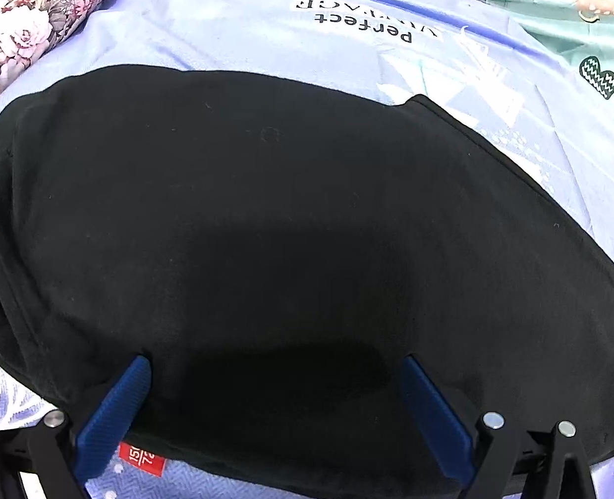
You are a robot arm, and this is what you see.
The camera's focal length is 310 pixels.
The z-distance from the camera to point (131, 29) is 210 mm.
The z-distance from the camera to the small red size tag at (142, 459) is 85 mm.
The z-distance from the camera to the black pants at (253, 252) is 120 mm.
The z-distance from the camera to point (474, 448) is 61 mm.
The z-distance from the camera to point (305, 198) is 132 mm.
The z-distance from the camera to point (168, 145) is 128 mm.
